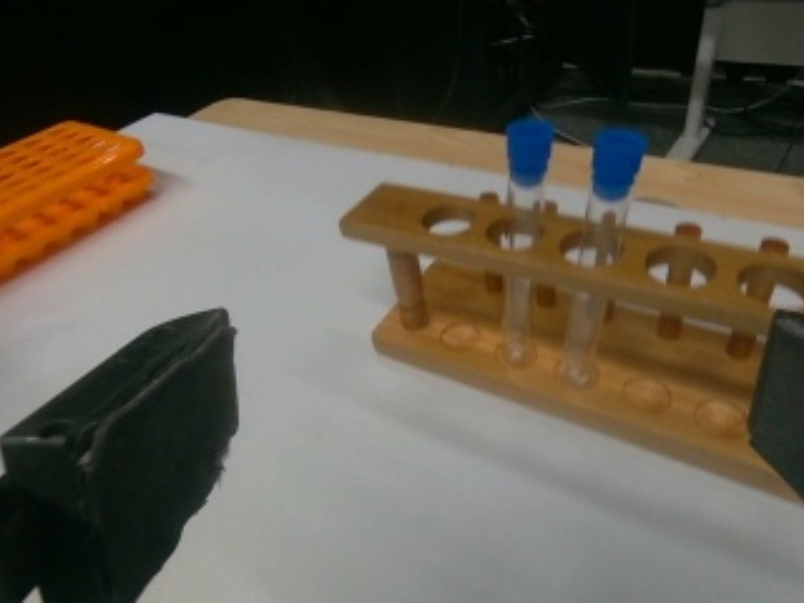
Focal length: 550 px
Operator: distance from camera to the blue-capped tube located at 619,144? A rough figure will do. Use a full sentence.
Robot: In camera coordinates, the blue-capped tube located at 619,144 has a depth of 17 cm.
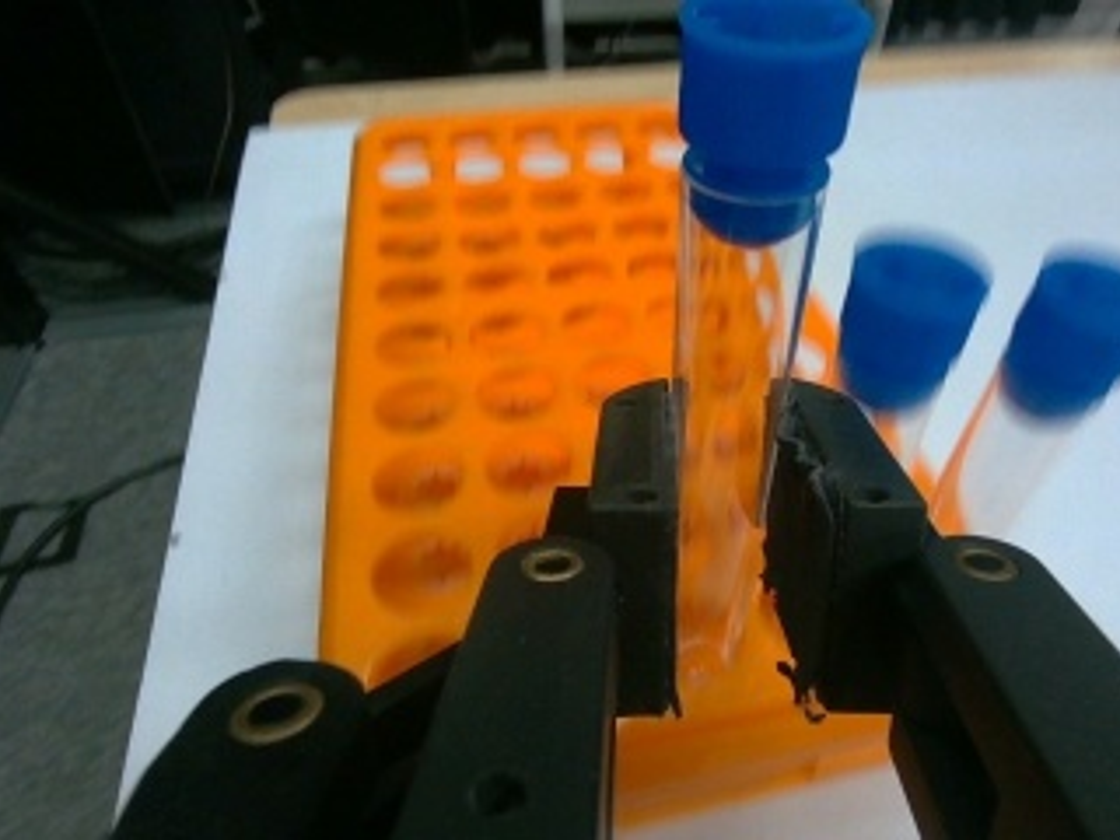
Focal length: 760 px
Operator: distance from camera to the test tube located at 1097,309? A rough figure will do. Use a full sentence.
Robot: In camera coordinates, the test tube located at 1097,309 has a depth of 9 cm.
